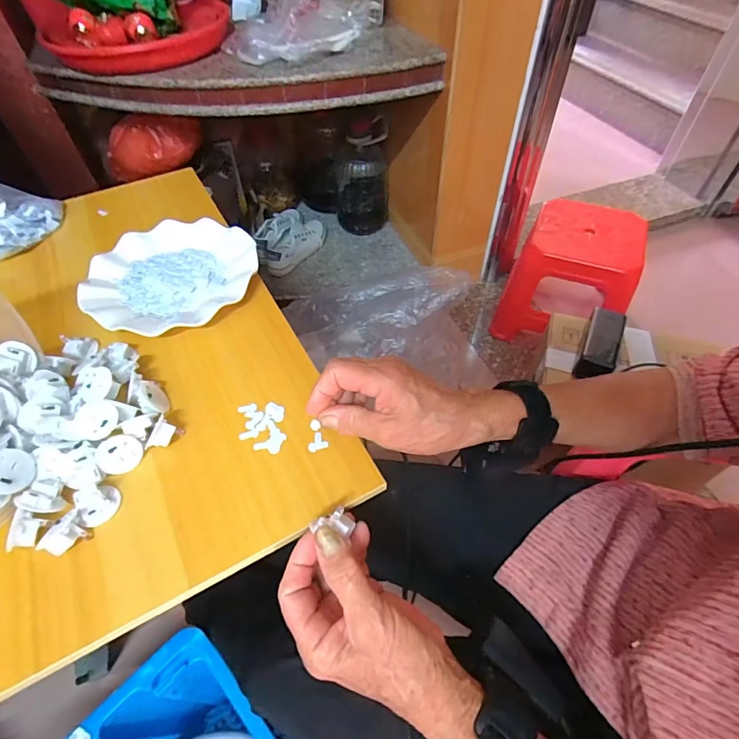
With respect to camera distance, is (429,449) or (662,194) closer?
(429,449)

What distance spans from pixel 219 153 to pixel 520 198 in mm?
937

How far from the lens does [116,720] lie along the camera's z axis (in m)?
0.448

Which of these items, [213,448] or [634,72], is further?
[634,72]

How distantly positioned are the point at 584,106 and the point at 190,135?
5.163 feet

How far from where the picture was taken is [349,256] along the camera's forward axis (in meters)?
1.321

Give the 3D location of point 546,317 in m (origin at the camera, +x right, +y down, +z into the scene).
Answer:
(0.438, -0.128, 1.068)

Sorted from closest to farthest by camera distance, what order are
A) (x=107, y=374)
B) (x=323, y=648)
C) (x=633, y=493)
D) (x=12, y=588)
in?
(x=323, y=648), (x=12, y=588), (x=107, y=374), (x=633, y=493)

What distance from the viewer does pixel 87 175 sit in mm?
1085

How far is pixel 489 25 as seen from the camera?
0.794 metres

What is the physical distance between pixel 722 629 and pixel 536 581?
0.160 metres

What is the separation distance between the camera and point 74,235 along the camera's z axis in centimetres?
58.0

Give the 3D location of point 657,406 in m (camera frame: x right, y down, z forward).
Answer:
(0.231, 0.030, 0.345)

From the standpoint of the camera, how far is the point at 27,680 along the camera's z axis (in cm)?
27.2

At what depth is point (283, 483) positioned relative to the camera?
1.148ft

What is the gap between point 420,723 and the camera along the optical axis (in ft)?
0.840

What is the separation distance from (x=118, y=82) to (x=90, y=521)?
88.4 cm

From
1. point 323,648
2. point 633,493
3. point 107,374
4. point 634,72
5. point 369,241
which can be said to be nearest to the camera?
point 323,648

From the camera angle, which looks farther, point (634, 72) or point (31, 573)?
point (634, 72)

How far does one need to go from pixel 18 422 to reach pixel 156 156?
0.860 m

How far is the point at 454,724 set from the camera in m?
0.256

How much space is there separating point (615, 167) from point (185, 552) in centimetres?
196.7

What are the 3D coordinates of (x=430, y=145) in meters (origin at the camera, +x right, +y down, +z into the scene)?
(0.170, -0.622, 1.195)
